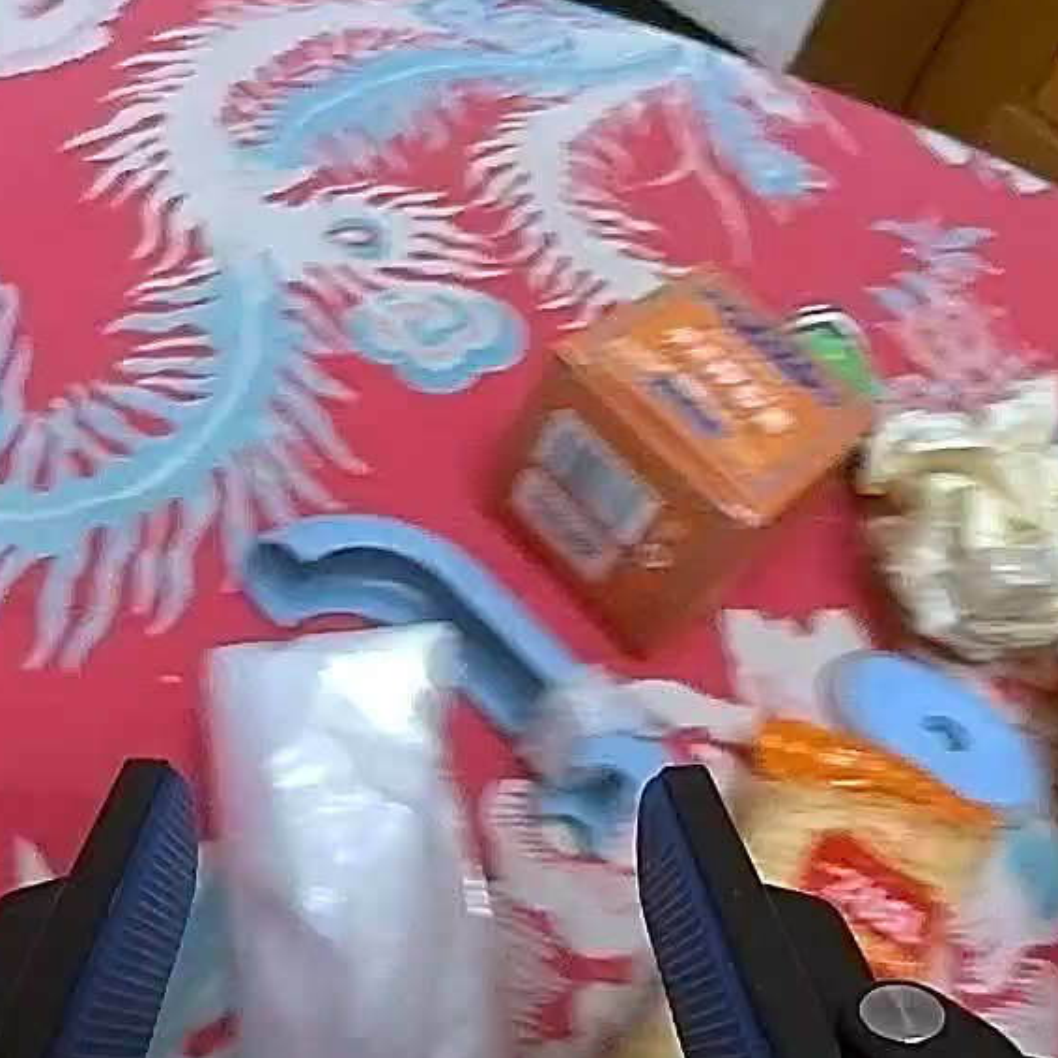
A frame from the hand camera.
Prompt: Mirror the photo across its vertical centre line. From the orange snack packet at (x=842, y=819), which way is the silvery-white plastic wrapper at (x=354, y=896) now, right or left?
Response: Right

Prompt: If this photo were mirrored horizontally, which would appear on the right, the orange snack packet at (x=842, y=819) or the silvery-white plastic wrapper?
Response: The silvery-white plastic wrapper

